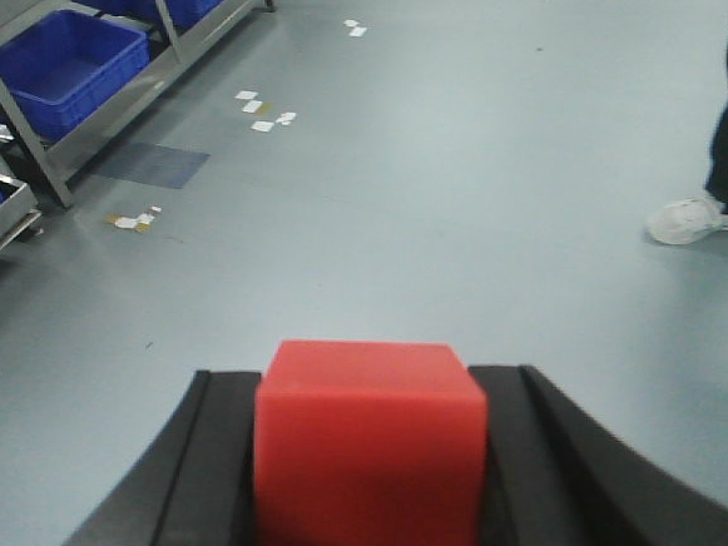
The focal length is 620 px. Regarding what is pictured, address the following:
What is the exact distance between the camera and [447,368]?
0.101 meters

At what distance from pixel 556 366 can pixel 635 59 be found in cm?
119.6

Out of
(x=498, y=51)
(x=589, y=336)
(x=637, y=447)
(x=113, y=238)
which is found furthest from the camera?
(x=498, y=51)

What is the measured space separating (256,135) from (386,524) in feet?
6.411

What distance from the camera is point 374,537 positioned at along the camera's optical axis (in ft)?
0.296

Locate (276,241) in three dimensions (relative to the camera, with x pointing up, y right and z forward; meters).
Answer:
(0.082, -0.225, 1.606)

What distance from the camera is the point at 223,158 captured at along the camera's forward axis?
74.59 inches

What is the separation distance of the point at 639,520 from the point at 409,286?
1352mm

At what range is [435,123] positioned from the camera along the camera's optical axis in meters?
1.864

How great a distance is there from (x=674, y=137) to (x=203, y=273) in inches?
49.94

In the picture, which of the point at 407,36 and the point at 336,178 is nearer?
the point at 336,178

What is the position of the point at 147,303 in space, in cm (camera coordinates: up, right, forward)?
(-7.2, -51.3, 149.7)

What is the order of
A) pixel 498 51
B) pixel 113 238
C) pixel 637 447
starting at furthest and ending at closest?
pixel 498 51
pixel 113 238
pixel 637 447

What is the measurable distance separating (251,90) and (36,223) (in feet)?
2.690

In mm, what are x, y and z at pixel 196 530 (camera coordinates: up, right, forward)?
(-30, -20, 76)

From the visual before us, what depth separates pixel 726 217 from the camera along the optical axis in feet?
4.611

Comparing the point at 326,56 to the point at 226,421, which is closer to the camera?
the point at 226,421

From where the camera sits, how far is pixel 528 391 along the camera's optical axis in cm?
10.4

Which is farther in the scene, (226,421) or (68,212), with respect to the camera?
(68,212)

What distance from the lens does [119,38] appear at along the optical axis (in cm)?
201.2

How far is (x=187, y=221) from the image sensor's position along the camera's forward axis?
5.594 ft

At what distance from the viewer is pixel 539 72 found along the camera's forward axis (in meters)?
1.977

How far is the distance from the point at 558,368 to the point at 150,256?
1026 mm
